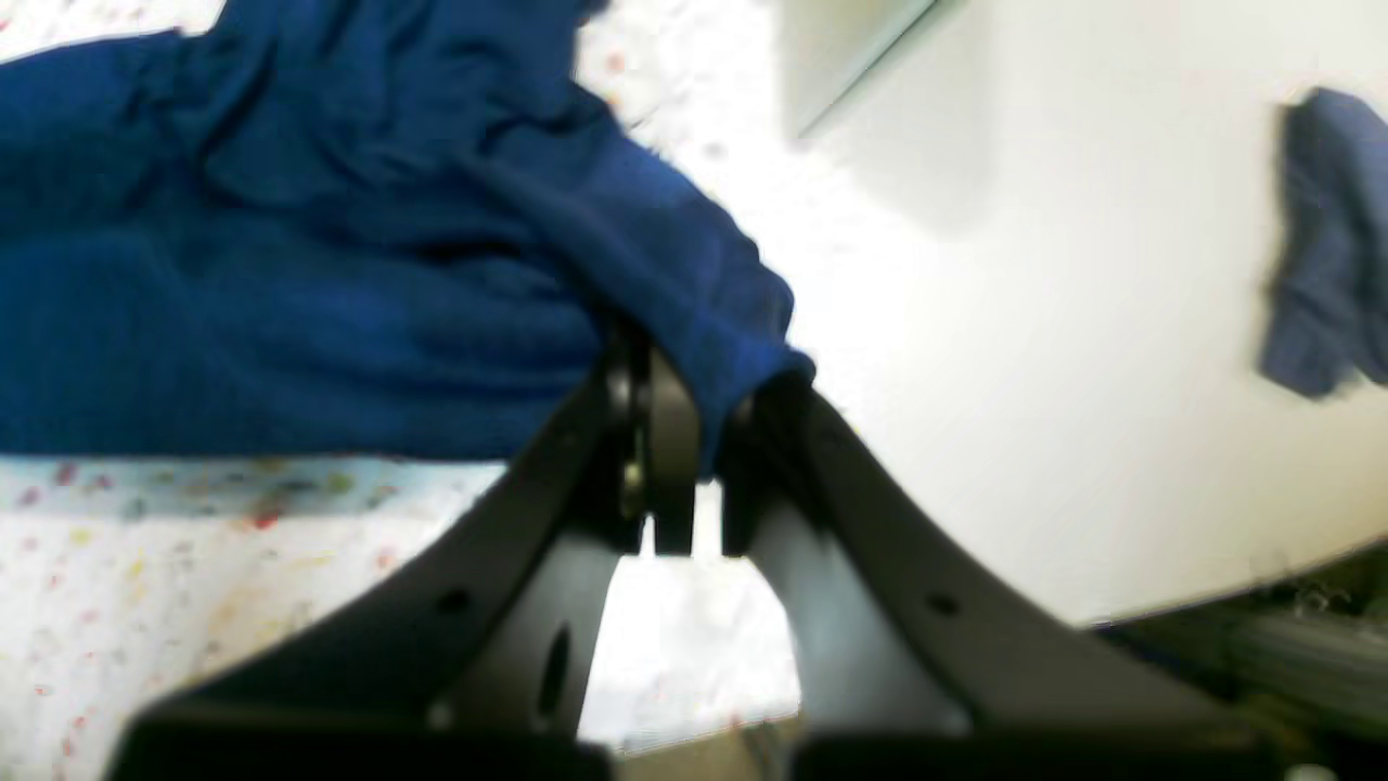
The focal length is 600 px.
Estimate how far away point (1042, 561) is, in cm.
48.0
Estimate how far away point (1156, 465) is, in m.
0.51
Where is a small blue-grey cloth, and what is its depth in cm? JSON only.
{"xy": [1324, 241], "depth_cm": 54.1}
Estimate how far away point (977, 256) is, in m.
0.46
